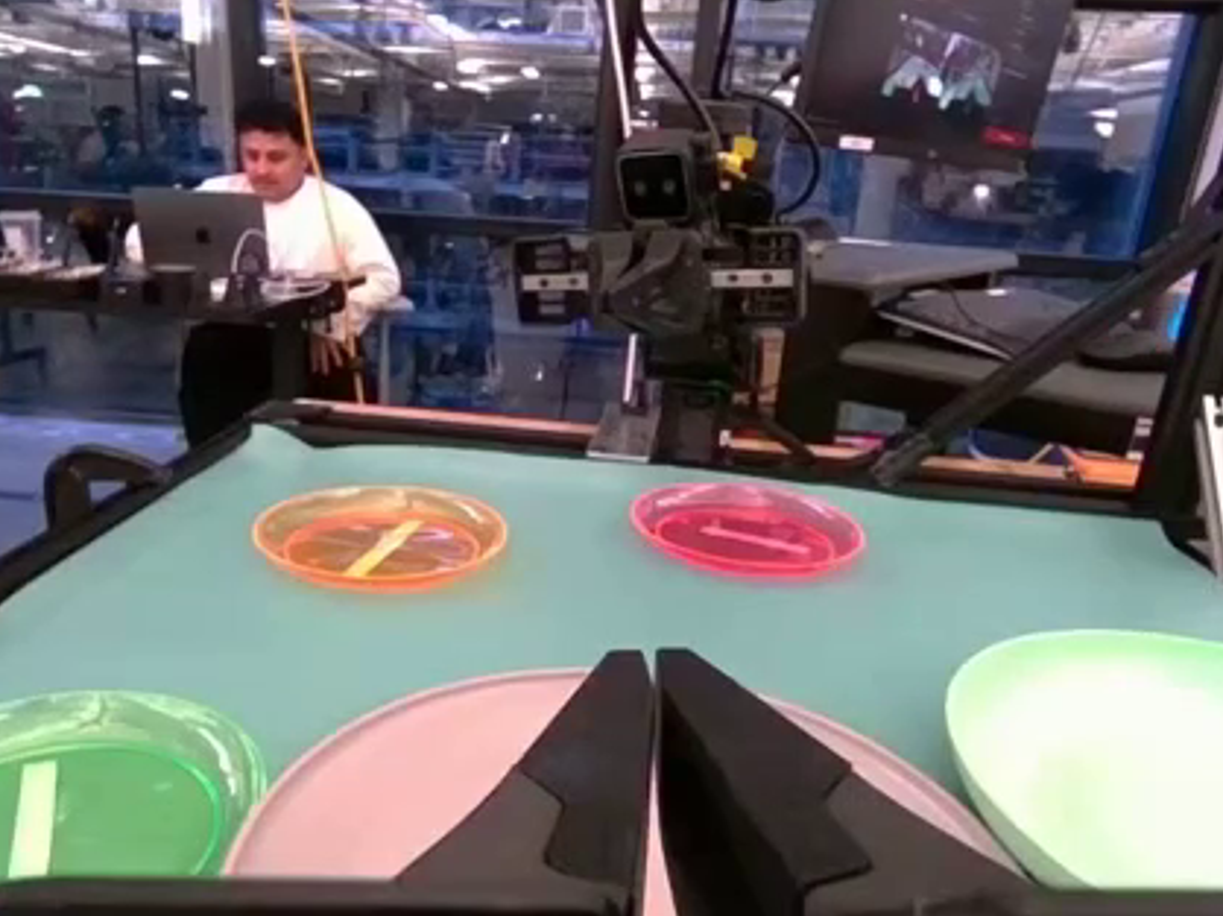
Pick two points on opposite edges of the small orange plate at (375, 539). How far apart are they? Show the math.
True span ≈ 15.5 cm
Edge pixels: (256, 538), (504, 538)
Span in pixels = 504 - 256 = 248 px
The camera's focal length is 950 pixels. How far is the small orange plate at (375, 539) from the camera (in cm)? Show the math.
Distance = focal length · true span / span in pixels = 950 · 15.5 / 248 = 59.4 cm
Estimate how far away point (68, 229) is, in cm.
232.1
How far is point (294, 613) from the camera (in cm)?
51.4
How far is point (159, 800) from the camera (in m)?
0.363
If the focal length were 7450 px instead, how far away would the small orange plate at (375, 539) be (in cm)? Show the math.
Distance = focal length · true span / span in pixels = 7450 · 15.5 / 248 = 465.6 cm
